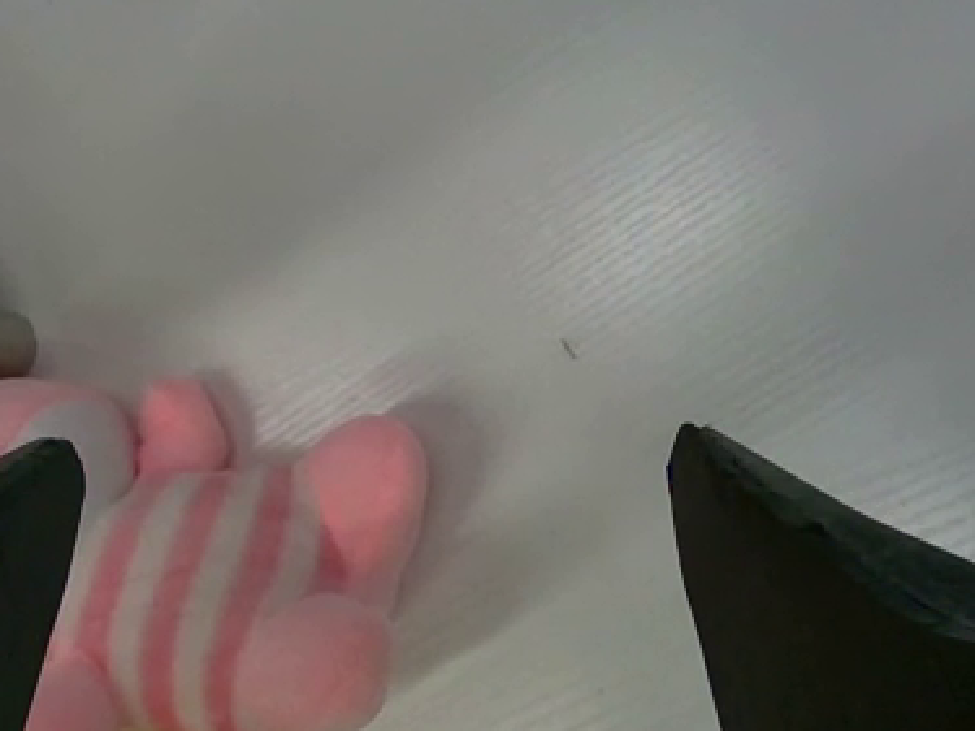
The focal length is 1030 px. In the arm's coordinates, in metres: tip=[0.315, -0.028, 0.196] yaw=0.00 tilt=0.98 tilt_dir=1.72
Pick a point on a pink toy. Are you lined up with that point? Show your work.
Pink toy: pixel (227, 604)
Where the gripper would land if it went straight down: (518, 437)
Offset right in the image ≈ -0.068 m
Offset up in the image ≈ -0.041 m
Image right, in the arm's axes = (cos(yaw), sin(yaw)) = (cos(0.00), sin(0.00)) = (1.000, 0.000)
Image up, in the arm's axes = (-sin(yaw), cos(yaw)) = (0.000, 1.000)
Move = offset right * image right + offset up * image up = -0.068 * (1.000, 0.000) + (-0.041) * (0.000, 1.000) = (-0.068, -0.041) m
Goal = tip + move = (0.315, -0.028) + (-0.068, -0.041) = (0.247, -0.069) m
Length of the move = sqrt((-0.068)^2 + (-0.041)^2) = 0.079 m
Lined up (within 0.02 m)? 0.079 >= 0.02, so no
